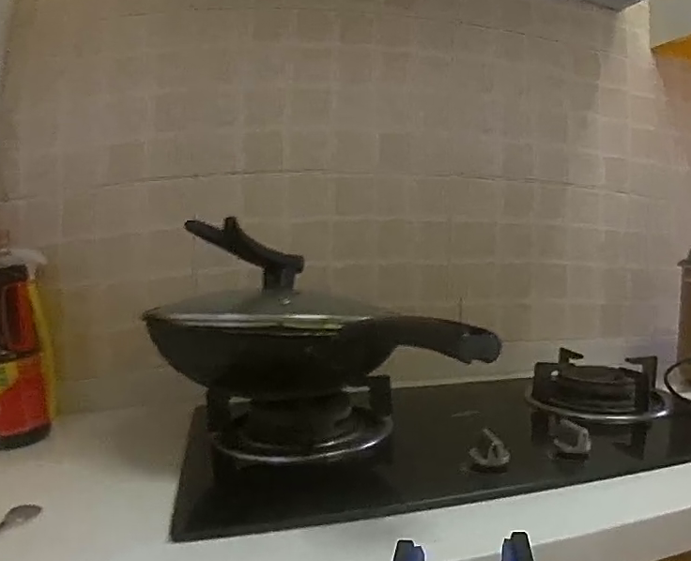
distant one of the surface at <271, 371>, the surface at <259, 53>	The surface at <259, 53>.
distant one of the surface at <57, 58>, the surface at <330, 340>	The surface at <57, 58>.
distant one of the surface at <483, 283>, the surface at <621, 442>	The surface at <483, 283>.
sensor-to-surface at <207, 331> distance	0.545 m.
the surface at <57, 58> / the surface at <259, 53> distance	0.347 m.
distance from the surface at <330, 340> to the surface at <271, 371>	0.075 m.
